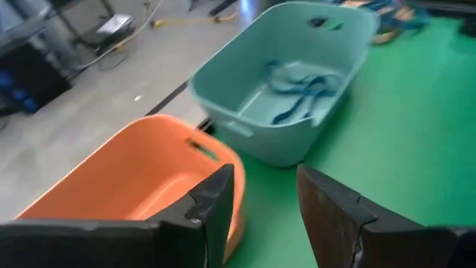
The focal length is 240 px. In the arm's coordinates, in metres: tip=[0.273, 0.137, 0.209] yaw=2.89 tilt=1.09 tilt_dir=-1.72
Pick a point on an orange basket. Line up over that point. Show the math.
Orange basket: at (159, 156)
Where the gripper would land: below the image
Gap right in the image ≈ -0.159 m
Gap up in the image ≈ 0.150 m
Image right, in the arm's axes = (cos(yaw), sin(yaw)) = (cos(2.89), sin(2.89)) = (-0.969, 0.249)
Image up, in the arm's axes = (-sin(yaw), cos(yaw)) = (-0.249, -0.969)
Move = gap right × image right + gap up × image up = -0.159 × (-0.969, 0.249) + 0.150 × (-0.249, -0.969) = (0.117, -0.185) m
New position = tip + move = (0.273, 0.137) + (0.117, -0.185) = (0.390, -0.048) m
Distance to move = √(0.117² + (-0.185)²) = 0.219 m
Lined up before moving (within 0.02 m)? 0.219 ≥ 0.02, so no
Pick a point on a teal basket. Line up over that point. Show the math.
Teal basket: at (313, 36)
Where the gripper would land: below the image
Gap right in the image ≈ 0.101 m
Gap up in the image ≈ 0.377 m
Image right, in the arm's axes = (cos(yaw), sin(yaw)) = (cos(2.89), sin(2.89)) = (-0.969, 0.249)
Image up, in the arm's axes = (-sin(yaw), cos(yaw)) = (-0.249, -0.969)
Move = gap right × image right + gap up × image up = 0.101 × (-0.969, 0.249) + 0.377 × (-0.249, -0.969) = (-0.192, -0.340) m
New position = tip + move = (0.273, 0.137) + (-0.192, -0.340) = (0.081, -0.203) m
Distance to move = √((-0.192)² + (-0.340)²) = 0.390 m
Lined up before moving (within 0.02 m)? 0.390 ≥ 0.02, so no
